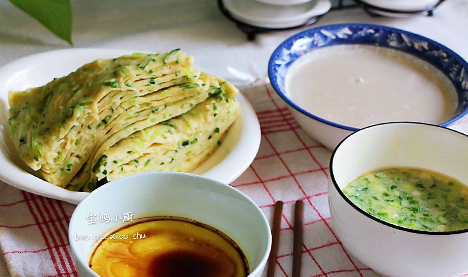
which one closer to camera, the zucchini pancake at column 122, row 120 or point column 175, row 36?
Answer: zucchini pancake at column 122, row 120
Report the depth value at point column 179, row 14. (in cm) Number only.
Answer: 95.7
Please report the distance between the lens and point column 166, row 233. (in cm) Number only.
Answer: 58.4
What's the camera depth reading for point column 386, row 135? (in cm) Number only.
Answer: 65.1
Tell me how far it is between the zucchini pancake at column 122, row 120 and point column 386, row 135. (in cm) Number only.
Answer: 19.6
